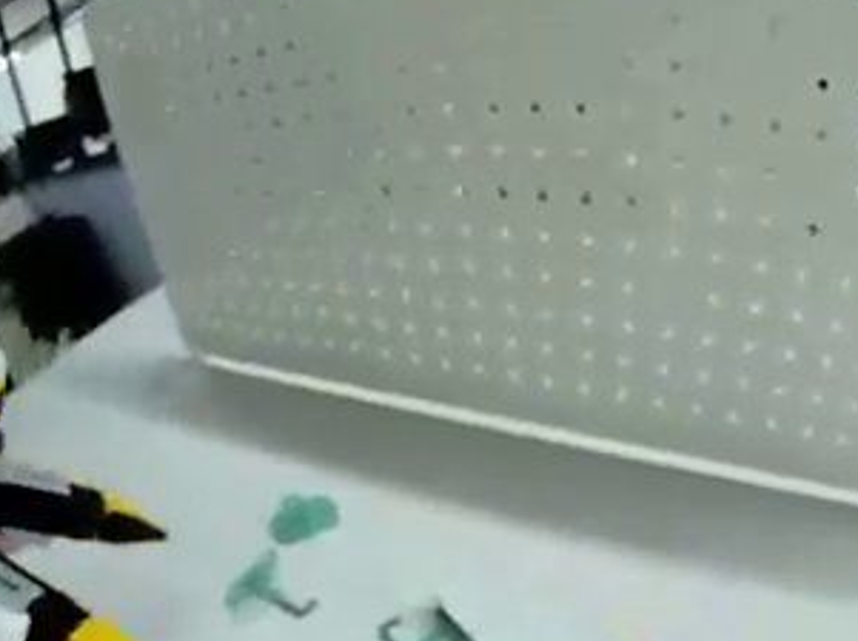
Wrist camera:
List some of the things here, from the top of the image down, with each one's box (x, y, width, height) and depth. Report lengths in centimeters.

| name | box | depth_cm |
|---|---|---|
| green plastic hook | [268, 496, 71, 51] | 38.7 |
| green plastic hook | [225, 550, 91, 68] | 35.2 |

